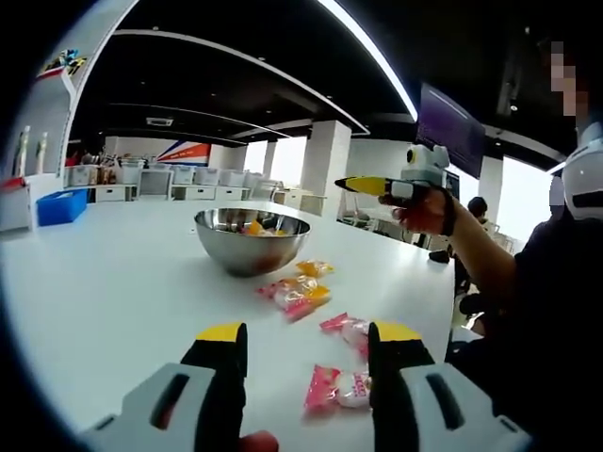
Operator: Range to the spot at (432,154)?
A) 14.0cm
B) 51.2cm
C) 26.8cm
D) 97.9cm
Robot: C
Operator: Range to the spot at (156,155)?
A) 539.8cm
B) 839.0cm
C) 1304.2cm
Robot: A
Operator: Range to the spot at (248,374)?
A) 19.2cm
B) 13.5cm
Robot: B
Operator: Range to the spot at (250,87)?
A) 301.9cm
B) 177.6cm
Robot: A
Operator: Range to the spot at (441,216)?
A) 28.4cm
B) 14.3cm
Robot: A
